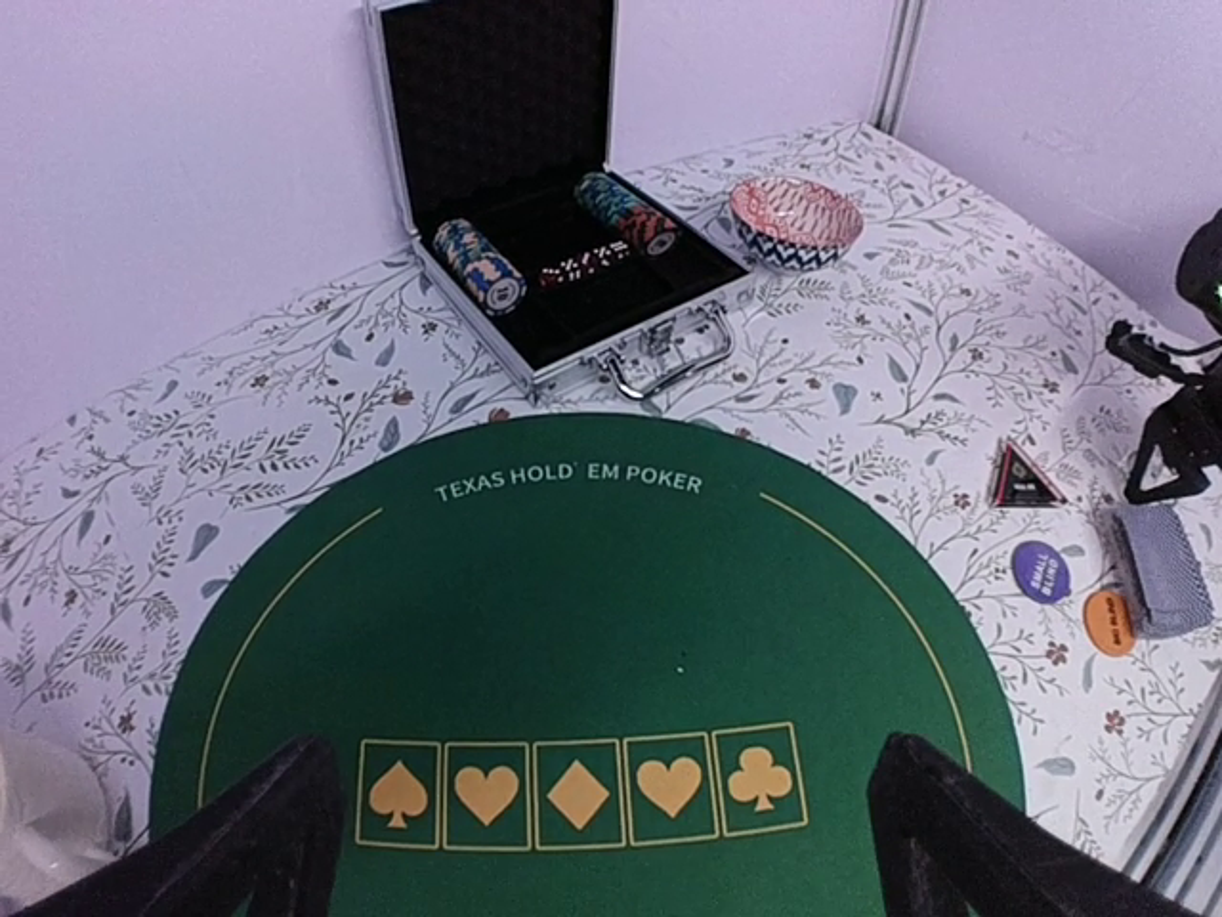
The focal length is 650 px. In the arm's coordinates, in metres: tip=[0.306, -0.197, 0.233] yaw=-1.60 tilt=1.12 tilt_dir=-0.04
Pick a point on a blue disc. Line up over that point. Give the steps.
Blue disc: at (1041, 572)
Where the gripper would land: (596, 854)
Offset right in the picture: about 0.291 m
Offset up in the picture: about 0.143 m
Picture right, in the arm's axes = (cos(yaw), sin(yaw)) = (cos(-1.60), sin(-1.60)) = (-0.029, -1.000)
Picture up, in the arm's axes = (-sin(yaw), cos(yaw)) = (1.000, -0.029)
Move = offset right * picture right + offset up * picture up = 0.291 * (-0.029, -1.000) + 0.143 * (1.000, -0.029) = (0.135, -0.295) m
New position = tip + move = (0.306, -0.197) + (0.135, -0.295) = (0.441, -0.492) m
Distance to move = sqrt(0.135^2 + (-0.295)^2) = 0.324 m
Lined up before moving (within 0.02 m)? 0.324 >= 0.02, so no
